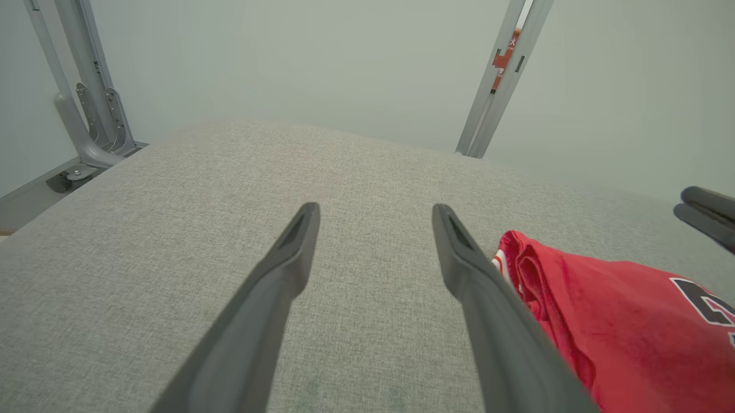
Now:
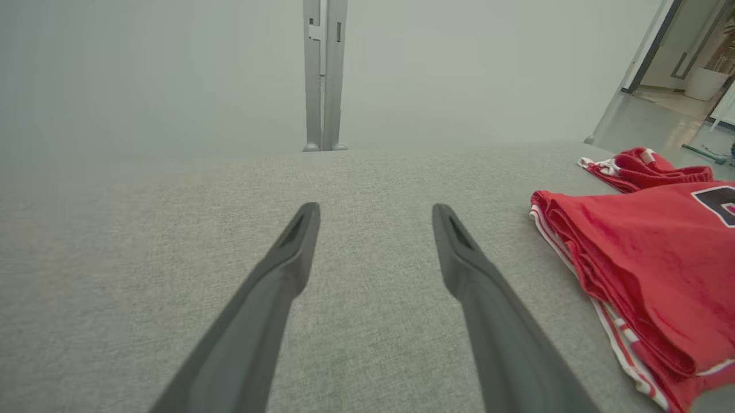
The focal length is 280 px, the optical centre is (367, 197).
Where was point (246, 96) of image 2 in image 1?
[423, 101]
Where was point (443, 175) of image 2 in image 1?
[606, 208]
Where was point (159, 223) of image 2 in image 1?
[401, 179]
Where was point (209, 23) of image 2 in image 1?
[419, 39]
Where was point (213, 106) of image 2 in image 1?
[395, 104]
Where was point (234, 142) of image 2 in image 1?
[399, 135]
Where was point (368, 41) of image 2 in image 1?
[545, 74]
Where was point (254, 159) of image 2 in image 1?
[444, 153]
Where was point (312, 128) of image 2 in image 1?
[465, 139]
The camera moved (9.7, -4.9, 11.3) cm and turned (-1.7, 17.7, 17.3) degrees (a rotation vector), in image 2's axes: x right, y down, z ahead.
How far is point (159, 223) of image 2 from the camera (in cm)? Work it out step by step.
Match in image 1: (401, 179)
Lens distortion: small
Corrected for the turn = (401, 179) rotated by (1.7, -17.7, -17.3) degrees = (307, 174)
Disparity in x = 307 - 159 = 148 px
Pixels from centre = 307 - 367 = -60 px
Depth = (focal length × move right - pixels from centre × move ahead) / disparity = (280 × 9.7 - (-60) × 11.3) / 148 = (2716 - (-678)) / 148 = 3394 / 148 = 22.9 cm
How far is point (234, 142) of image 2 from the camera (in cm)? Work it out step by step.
Match in image 1: (399, 135)
Lens distortion: small
Corrected for the turn = (399, 135) rotated by (1.7, -17.7, -17.3) degrees = (291, 131)
Disparity in x = 291 - 234 = 57 px
Pixels from centre = 291 - 367 = -76 px
Depth = (focal length × move right - pixels from centre × move ahead) / disparity = (280 × 9.7 - (-76) × 11.3) / 57 = (2716 - (-858.8)) / 57 = 3574.8 / 57 = 62.7 cm
